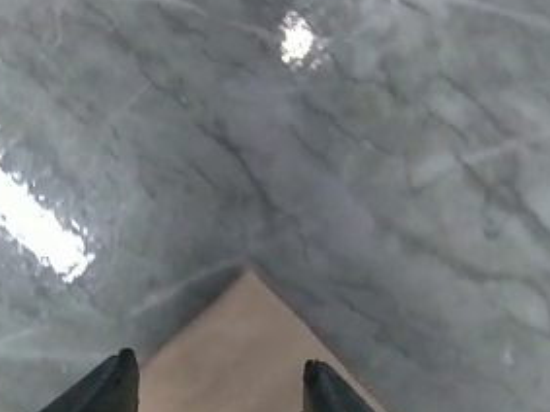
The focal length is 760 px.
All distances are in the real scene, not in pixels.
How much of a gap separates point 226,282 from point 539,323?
0.08 metres

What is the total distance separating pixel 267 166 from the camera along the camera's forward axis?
0.17 m

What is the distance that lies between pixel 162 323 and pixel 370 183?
5.8cm

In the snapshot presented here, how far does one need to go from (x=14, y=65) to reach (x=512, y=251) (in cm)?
11.9

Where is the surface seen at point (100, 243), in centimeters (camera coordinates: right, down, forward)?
(-4.0, 0.9, 17.2)

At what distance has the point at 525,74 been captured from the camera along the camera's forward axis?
0.17 meters

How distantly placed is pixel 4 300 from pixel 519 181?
12.2 cm

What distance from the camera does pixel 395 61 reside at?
0.550ft

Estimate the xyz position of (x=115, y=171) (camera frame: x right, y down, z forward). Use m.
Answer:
(-0.035, -0.007, 0.169)

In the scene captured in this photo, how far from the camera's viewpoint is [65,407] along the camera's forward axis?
0.11 m

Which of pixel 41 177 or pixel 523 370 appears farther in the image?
pixel 523 370

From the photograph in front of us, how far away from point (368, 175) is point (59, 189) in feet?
0.23

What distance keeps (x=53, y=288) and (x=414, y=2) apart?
0.10 metres

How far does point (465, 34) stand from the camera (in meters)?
0.17

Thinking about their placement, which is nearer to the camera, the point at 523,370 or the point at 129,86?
the point at 129,86

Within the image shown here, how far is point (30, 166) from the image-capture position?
0.17m

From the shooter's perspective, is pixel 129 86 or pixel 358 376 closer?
pixel 129 86

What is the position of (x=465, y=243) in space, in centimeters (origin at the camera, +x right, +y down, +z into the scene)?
(4.4, 0.9, 17.9)

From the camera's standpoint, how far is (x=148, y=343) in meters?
0.18

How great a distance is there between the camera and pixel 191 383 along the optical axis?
0.18 metres

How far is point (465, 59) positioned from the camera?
169mm
